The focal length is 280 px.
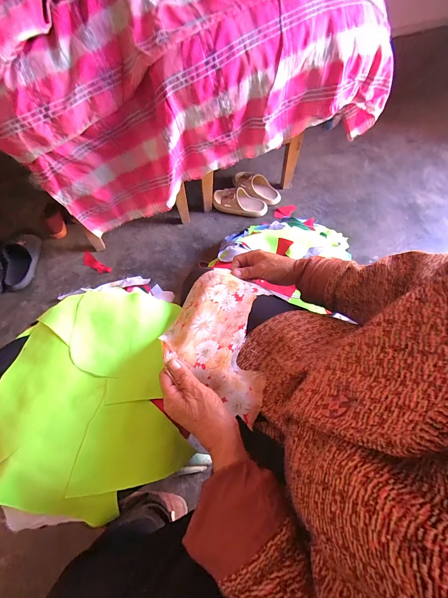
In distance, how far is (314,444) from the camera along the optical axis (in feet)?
0.829

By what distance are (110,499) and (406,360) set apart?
14.59 inches

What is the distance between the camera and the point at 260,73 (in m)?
0.632

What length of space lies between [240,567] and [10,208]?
1.369 meters

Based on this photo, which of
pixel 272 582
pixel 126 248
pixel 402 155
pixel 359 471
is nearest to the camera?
pixel 359 471

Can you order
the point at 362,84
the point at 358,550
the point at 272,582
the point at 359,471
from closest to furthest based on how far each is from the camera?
1. the point at 358,550
2. the point at 359,471
3. the point at 272,582
4. the point at 362,84

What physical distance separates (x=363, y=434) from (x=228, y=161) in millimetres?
788

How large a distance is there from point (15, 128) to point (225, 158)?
1.715ft

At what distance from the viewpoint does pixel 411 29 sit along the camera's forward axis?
4.085 ft

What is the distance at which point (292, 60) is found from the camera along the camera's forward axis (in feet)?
2.094

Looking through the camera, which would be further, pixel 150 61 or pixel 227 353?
pixel 150 61

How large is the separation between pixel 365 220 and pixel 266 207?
0.377m

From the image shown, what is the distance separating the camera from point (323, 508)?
20.1 cm

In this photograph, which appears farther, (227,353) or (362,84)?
(362,84)

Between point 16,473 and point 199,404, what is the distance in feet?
0.843

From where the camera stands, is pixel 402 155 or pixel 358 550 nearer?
pixel 358 550

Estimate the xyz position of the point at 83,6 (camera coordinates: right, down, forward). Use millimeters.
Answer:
(-300, -618, 560)

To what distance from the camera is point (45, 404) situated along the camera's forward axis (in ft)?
1.256

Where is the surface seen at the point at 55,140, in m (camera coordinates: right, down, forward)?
(-0.418, -0.391, 0.656)

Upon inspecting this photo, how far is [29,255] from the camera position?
980 mm

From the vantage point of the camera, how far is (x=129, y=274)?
0.986 metres

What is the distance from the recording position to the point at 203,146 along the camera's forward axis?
0.751 metres

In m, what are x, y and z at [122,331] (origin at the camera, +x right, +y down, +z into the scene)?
(-0.163, 0.050, 0.432)
